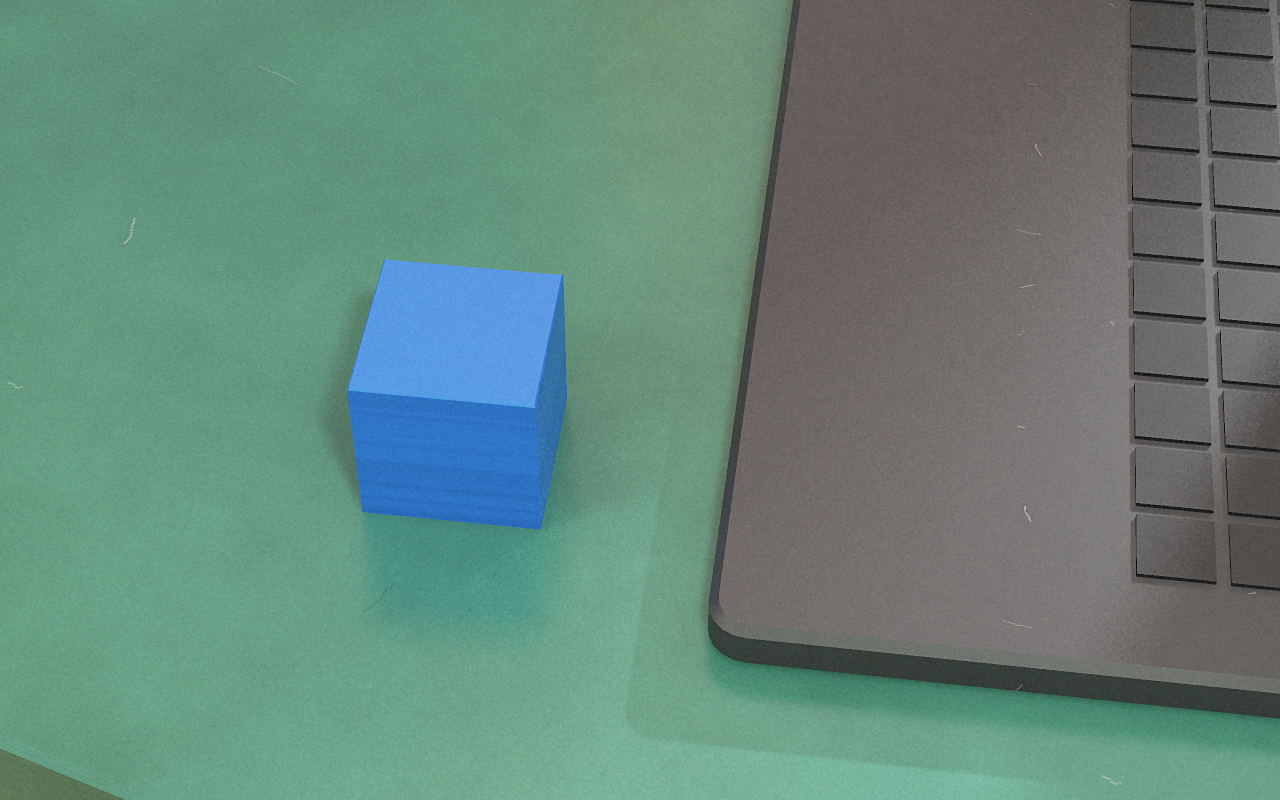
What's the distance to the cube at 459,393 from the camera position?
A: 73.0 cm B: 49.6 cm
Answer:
B: 49.6 cm
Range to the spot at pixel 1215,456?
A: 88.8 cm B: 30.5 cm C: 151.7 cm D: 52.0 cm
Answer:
D: 52.0 cm
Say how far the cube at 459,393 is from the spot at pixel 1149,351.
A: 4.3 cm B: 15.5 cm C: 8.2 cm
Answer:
B: 15.5 cm
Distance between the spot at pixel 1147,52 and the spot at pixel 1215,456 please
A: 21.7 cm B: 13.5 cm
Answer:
B: 13.5 cm
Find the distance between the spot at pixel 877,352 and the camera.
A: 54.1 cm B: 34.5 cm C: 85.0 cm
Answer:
A: 54.1 cm
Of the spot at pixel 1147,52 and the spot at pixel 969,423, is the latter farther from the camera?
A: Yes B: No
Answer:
B: No
